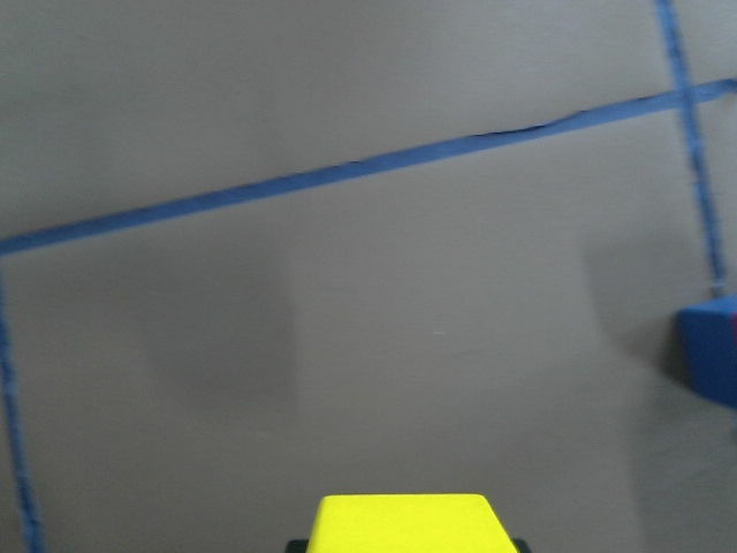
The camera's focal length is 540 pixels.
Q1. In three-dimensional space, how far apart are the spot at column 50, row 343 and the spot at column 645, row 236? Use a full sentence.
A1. Going straight from the spot at column 50, row 343 to the spot at column 645, row 236 covers 33.9 centimeters.

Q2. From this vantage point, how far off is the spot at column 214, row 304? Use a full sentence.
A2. The z-distance from the camera to the spot at column 214, row 304 is 30.1 centimeters.

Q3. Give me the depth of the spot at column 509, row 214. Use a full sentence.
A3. Looking through the camera, the spot at column 509, row 214 is about 29.6 centimeters away.

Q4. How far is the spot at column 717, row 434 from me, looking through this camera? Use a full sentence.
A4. From the look of it, the spot at column 717, row 434 is 29.1 centimeters from the camera.

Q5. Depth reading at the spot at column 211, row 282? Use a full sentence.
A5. Seen from the camera, the spot at column 211, row 282 lies at a depth of 30.1 centimeters.

